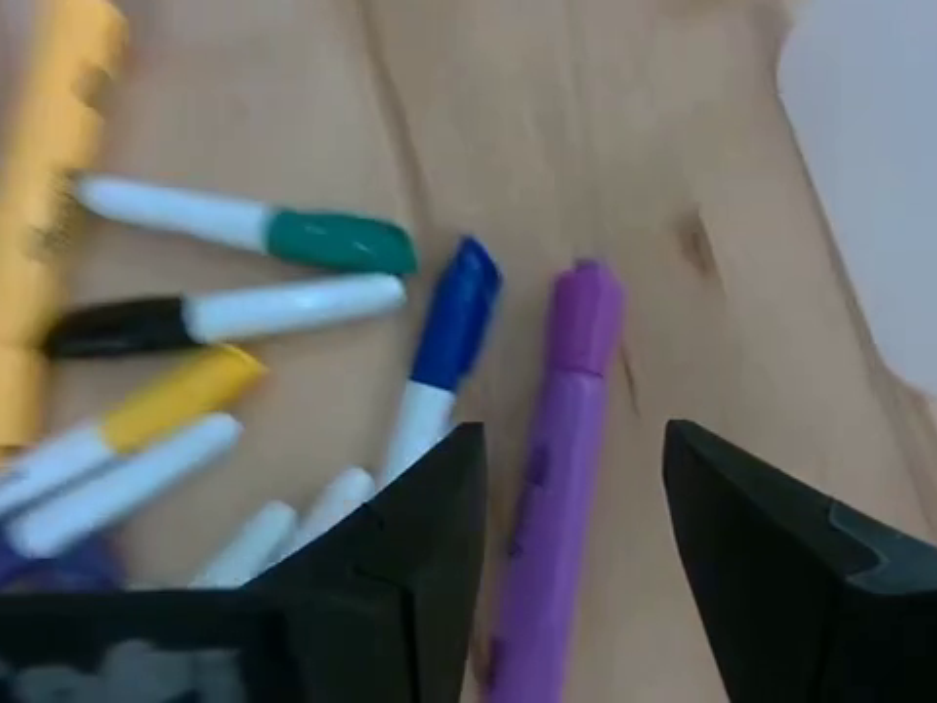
[request] Tell me how long the teal marker at pixel 332,241 is, end to end.
[reply] Approx. 85 mm
[request] How much jaw opening does the teal marker at pixel 332,241 require?
[reply] Approx. 12 mm
[request] What's the spatial distance between the pink Sharpie highlighter at pixel 584,315 and the teal marker at pixel 332,241?
[reply] Approx. 65 mm
[request] the depth at the teal marker at pixel 332,241?
[reply] Approx. 157 mm
[request] How far off is the pink Sharpie highlighter at pixel 584,315 from whoever took this picture?
[reply] Approx. 155 mm
